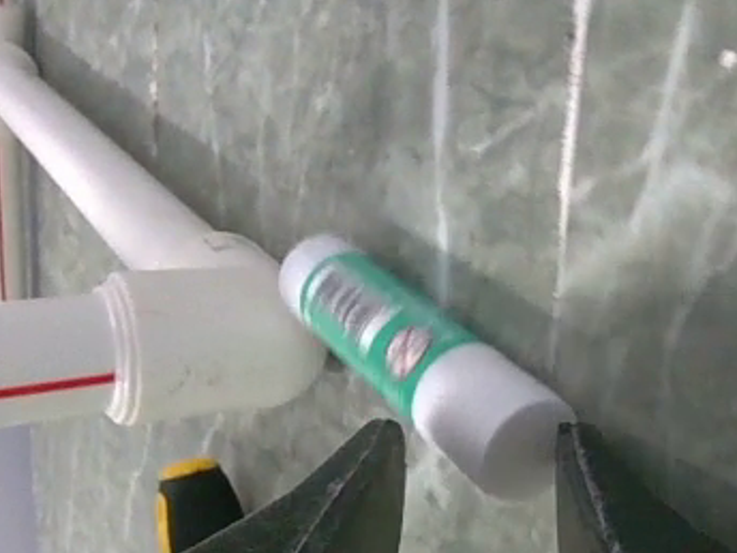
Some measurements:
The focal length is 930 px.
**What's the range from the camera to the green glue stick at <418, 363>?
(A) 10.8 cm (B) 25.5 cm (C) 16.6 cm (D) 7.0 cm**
(C)

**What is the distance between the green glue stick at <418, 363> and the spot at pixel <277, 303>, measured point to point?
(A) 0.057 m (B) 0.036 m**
(A)

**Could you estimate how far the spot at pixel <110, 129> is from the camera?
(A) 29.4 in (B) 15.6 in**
(B)

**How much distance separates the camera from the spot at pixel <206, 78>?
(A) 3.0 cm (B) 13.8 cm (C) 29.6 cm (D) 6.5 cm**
(C)

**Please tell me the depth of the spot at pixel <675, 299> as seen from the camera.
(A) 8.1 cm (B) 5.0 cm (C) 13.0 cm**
(C)

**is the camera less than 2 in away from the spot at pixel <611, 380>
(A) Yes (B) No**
(B)

